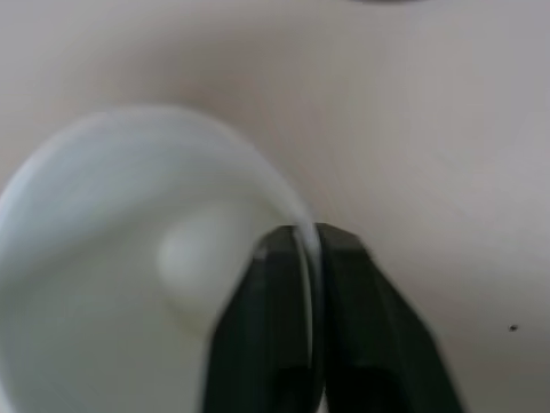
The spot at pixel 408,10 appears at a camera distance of 17.4 centimetres.
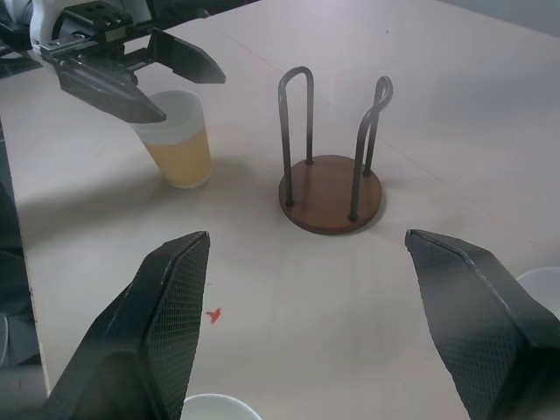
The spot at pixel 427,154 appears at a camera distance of 38.5 centimetres.
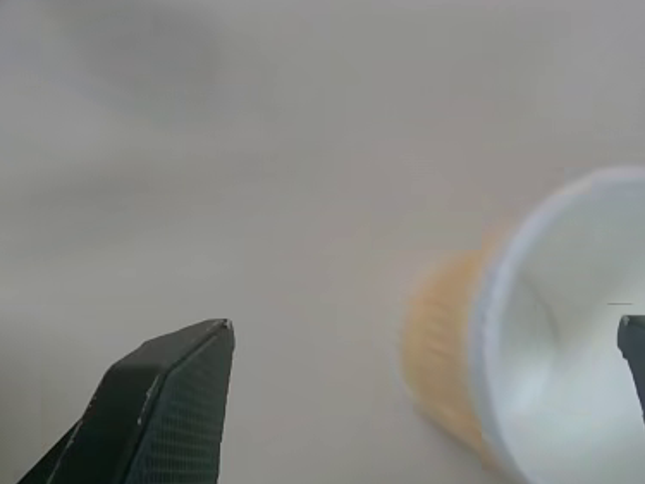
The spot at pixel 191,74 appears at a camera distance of 20.5 centimetres.
